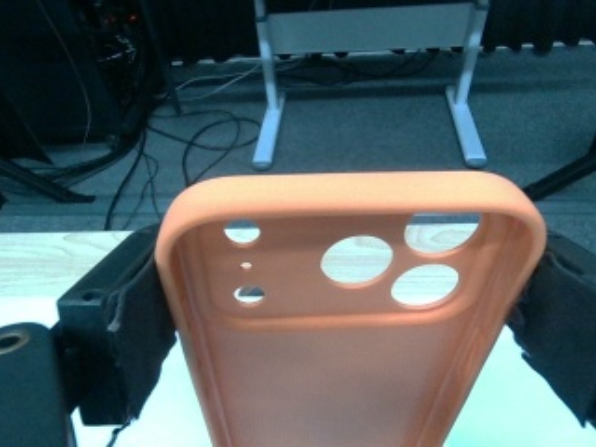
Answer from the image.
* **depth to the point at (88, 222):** 135.6 centimetres
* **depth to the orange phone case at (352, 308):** 9.2 centimetres
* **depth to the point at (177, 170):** 150.8 centimetres
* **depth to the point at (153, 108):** 180.9 centimetres
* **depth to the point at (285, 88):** 183.8 centimetres
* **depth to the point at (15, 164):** 131.9 centimetres
